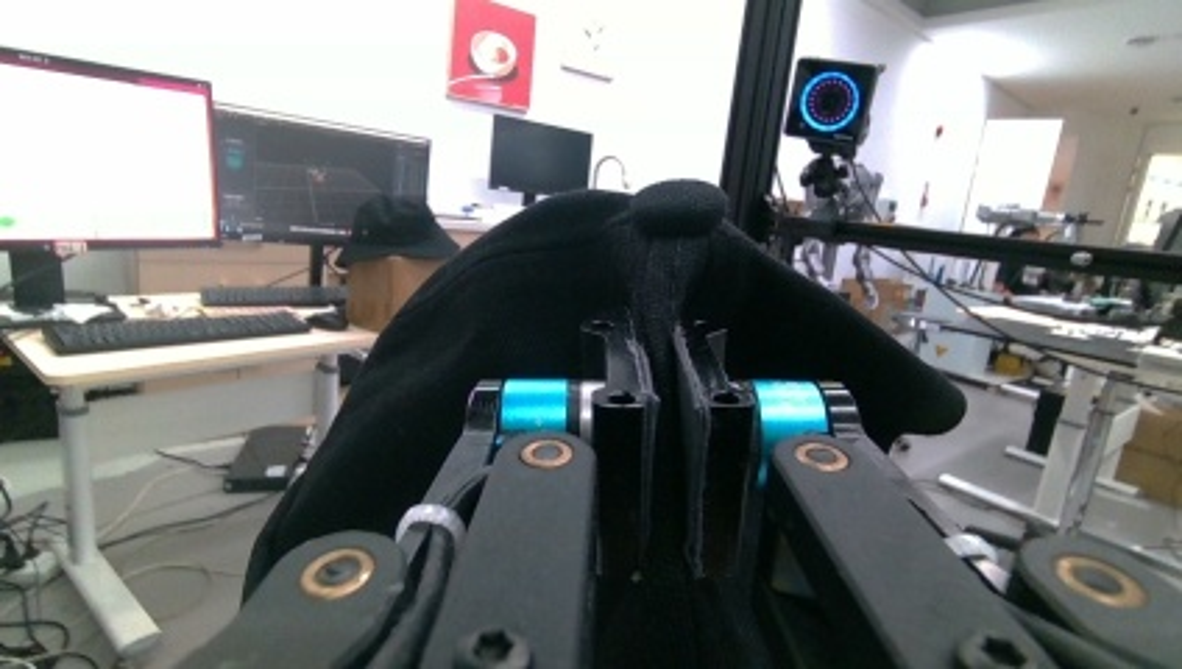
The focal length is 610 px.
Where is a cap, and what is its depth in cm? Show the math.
Location: (397, 227)
Opposite edges: (395, 198), (398, 253)
Size in the image = √((398 - 395)² + (253 - 198)²) = 55 px
Actual size ≈ 13.4 cm
Distance from the camera = focal length × actual size / size in the image = 610 × 13.4 / 55 = 148.6 cm
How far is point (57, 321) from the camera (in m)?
1.134
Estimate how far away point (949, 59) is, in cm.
502.3
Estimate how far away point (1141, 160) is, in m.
4.785
